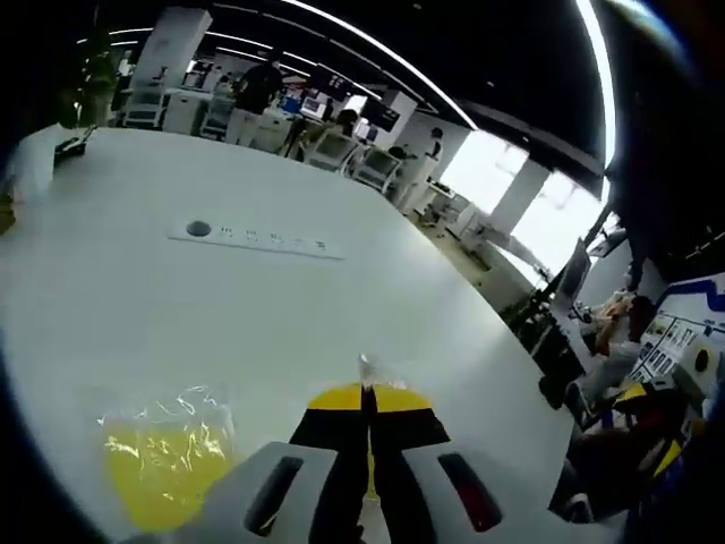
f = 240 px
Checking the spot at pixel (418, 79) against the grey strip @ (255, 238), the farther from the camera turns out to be the spot at pixel (418, 79).
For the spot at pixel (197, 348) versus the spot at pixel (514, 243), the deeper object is the spot at pixel (514, 243).
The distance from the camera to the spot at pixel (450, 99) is 371 centimetres.
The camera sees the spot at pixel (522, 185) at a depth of 391 centimetres.
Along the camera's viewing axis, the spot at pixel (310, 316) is 28 centimetres out.
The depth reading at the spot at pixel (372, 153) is 276 centimetres.
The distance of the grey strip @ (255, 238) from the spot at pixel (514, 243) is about 476 centimetres.
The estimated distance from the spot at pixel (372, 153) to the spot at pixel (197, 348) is 303 centimetres.
